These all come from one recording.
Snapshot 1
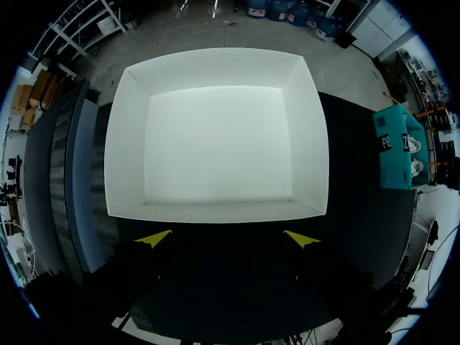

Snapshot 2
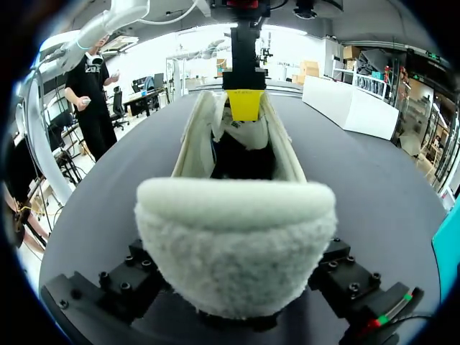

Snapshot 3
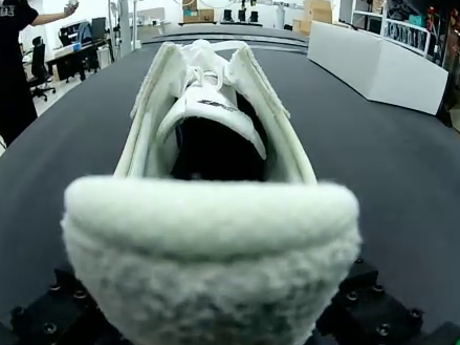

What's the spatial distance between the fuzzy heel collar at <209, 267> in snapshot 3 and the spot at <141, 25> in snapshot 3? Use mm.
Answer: 4582 mm
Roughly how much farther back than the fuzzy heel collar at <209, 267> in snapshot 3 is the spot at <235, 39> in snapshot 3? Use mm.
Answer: 971 mm
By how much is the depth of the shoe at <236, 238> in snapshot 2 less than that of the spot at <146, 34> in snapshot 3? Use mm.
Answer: 3314 mm
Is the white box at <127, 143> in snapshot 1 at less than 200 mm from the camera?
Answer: No
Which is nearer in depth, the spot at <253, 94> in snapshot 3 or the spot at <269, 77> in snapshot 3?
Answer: The spot at <253, 94> in snapshot 3
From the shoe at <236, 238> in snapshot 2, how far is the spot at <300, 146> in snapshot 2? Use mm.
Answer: 273 mm
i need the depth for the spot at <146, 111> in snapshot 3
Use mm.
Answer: 93 mm
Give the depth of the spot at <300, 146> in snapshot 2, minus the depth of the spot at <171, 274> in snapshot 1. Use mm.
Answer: -68 mm
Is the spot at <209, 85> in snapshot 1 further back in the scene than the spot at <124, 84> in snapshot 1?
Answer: Yes
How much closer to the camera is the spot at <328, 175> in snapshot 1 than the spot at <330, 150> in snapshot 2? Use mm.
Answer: 62 mm
